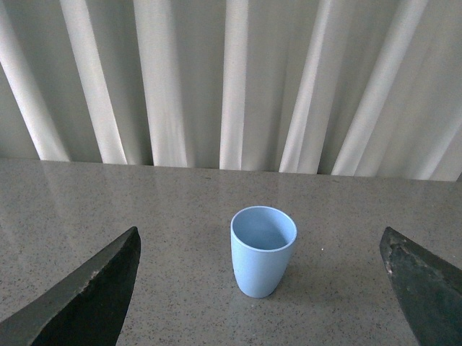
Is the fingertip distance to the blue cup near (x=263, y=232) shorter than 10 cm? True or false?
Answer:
False.
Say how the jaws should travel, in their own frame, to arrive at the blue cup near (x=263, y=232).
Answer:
Right: 3.7 cm, then down: 19.5 cm, then forward: 22.8 cm.
